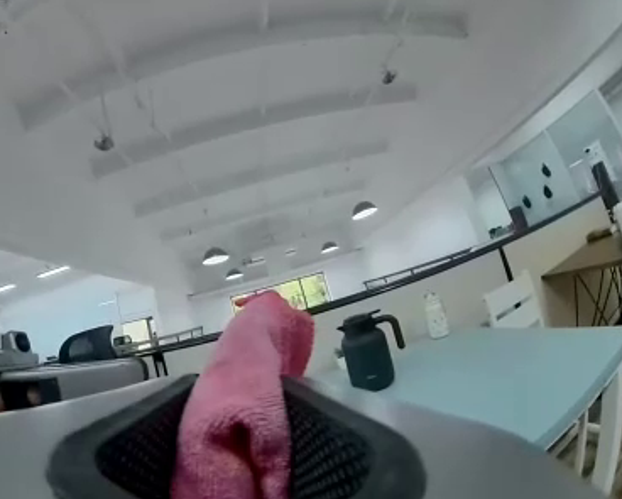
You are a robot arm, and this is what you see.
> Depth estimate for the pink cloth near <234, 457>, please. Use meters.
~0.07 meters
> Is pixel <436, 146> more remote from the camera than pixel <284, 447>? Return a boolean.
true
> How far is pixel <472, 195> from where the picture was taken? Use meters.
~4.40 meters
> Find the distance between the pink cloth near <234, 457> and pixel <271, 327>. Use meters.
~0.06 meters
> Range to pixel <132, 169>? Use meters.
~3.08 meters
